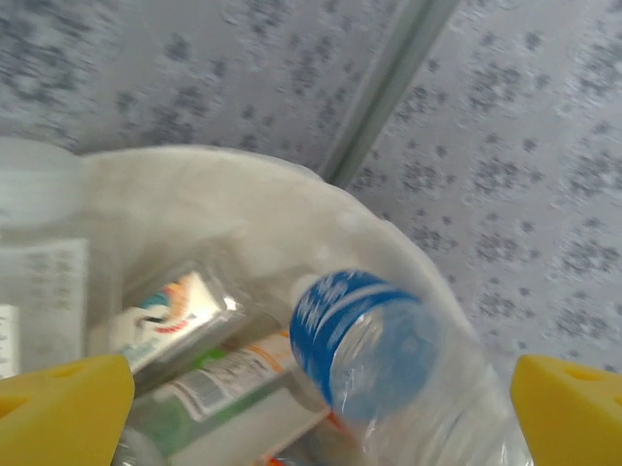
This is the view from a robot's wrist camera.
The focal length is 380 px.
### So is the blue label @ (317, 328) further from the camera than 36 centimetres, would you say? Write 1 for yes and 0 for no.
0

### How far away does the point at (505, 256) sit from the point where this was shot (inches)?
16.5 inches

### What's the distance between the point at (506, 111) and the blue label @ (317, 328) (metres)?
0.278 metres

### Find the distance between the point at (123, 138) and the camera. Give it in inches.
7.6 inches

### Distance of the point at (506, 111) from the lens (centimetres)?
33.8 centimetres

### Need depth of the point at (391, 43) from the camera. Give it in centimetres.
34.2 centimetres

